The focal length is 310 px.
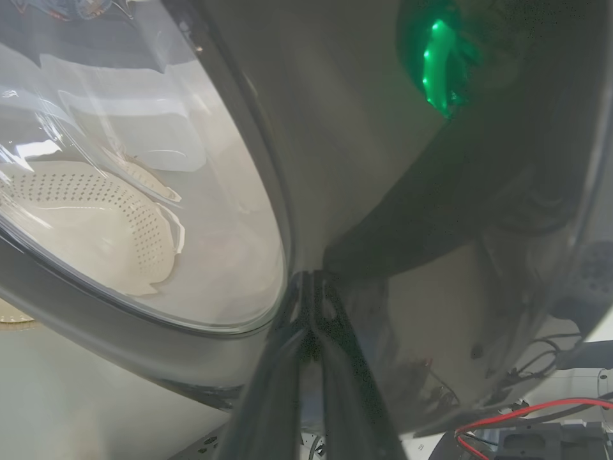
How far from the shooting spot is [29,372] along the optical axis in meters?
0.460

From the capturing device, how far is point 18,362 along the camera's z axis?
45.5 centimetres

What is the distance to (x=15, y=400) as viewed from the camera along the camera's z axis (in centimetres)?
44.2

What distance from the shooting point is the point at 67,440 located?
0.458 m

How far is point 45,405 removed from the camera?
45.9 centimetres

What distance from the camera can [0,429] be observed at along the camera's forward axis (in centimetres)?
41.8
